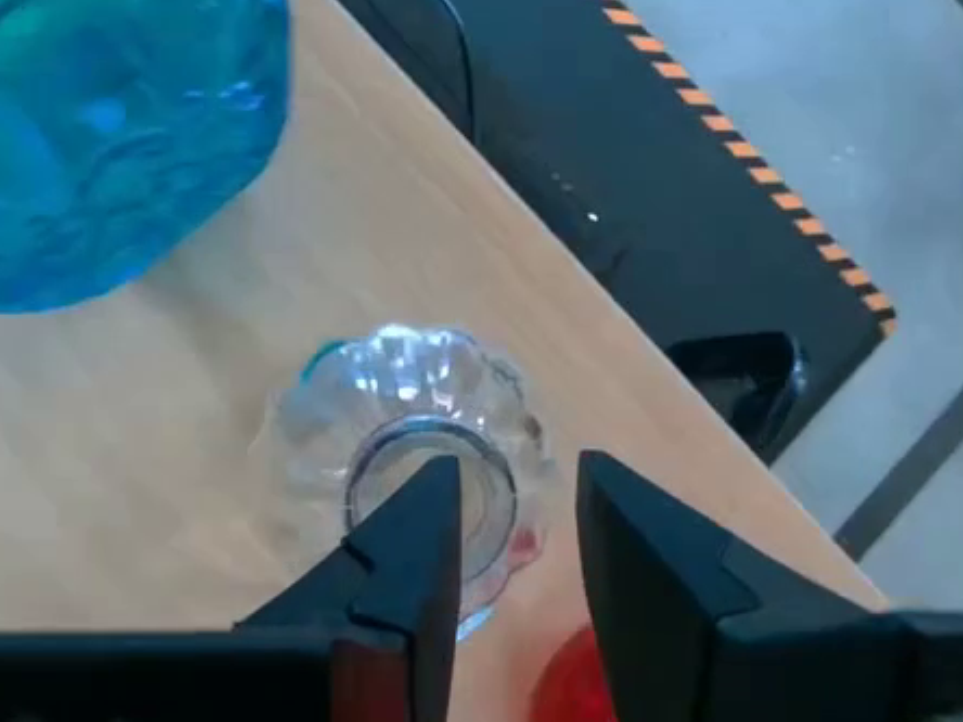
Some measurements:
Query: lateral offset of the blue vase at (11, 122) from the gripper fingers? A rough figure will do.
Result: 7 centimeters left.
